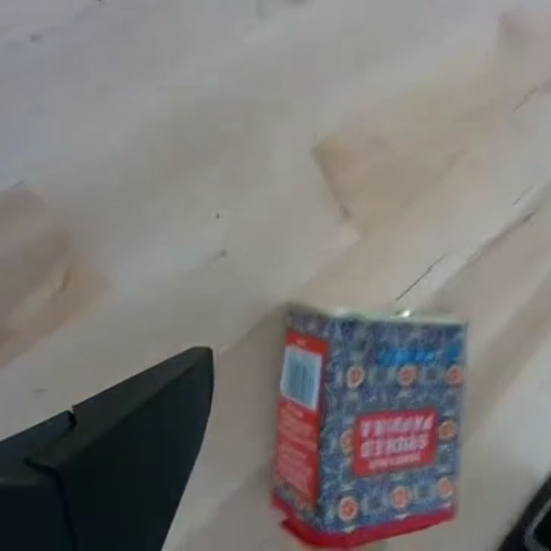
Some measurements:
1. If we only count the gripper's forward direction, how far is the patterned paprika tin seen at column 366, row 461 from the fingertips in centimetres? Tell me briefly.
Around 4.4 cm forward.
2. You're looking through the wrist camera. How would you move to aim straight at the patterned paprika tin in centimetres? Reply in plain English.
0.3 cm left and 6.2 cm down to line up with the patterned paprika tin.
